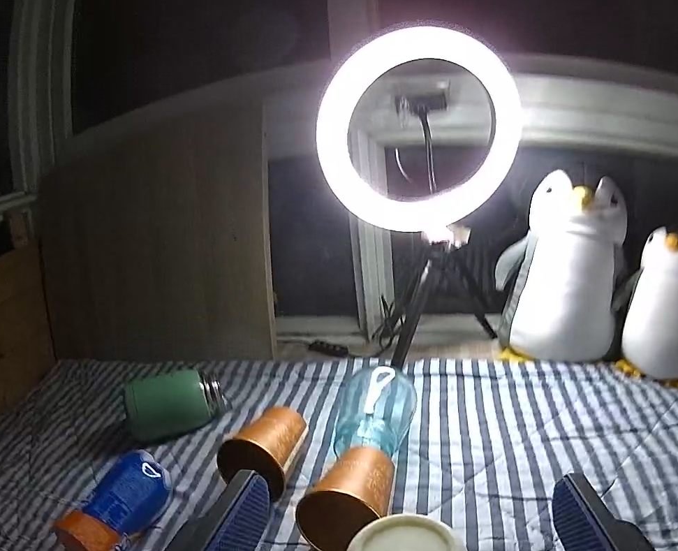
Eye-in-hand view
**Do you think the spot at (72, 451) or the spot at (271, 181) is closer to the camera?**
It looks like the spot at (72, 451) is nearer.

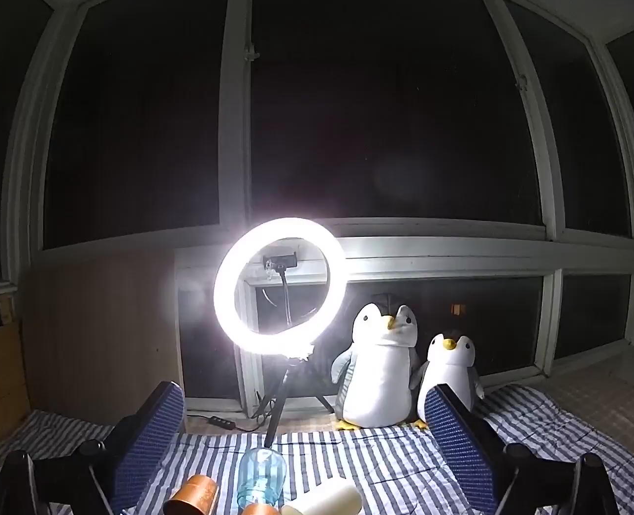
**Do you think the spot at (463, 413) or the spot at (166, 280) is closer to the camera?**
It looks like the spot at (463, 413) is nearer.

